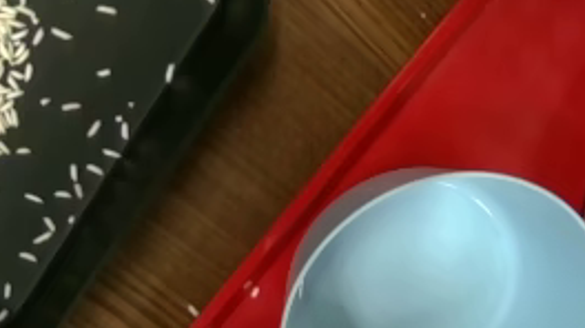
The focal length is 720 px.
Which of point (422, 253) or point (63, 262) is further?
point (422, 253)

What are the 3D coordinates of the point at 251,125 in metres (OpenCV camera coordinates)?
(-0.016, -0.014, 0.268)

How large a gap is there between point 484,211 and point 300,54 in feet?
0.32

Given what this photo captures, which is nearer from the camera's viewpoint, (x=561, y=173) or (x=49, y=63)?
(x=49, y=63)

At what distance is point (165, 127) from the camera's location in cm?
25.6

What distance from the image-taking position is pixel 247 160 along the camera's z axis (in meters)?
0.27

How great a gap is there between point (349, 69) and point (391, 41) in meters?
0.02

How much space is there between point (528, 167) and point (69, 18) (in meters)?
0.18

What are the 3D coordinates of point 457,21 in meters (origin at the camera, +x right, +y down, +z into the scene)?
(0.058, -0.051, 0.262)

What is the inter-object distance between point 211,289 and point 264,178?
50 mm

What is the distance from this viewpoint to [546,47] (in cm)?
28.0

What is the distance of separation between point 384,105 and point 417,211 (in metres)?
0.05

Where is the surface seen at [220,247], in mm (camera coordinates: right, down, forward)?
(-28, 32, 279)

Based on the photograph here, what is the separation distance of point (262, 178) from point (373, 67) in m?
0.06

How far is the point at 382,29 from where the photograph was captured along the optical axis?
269 millimetres

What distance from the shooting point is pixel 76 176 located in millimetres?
258

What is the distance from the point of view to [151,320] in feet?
0.92

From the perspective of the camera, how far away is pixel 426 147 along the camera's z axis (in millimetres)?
282

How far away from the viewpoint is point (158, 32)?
250 millimetres

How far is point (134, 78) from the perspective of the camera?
9.95 inches

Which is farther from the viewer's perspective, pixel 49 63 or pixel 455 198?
pixel 455 198
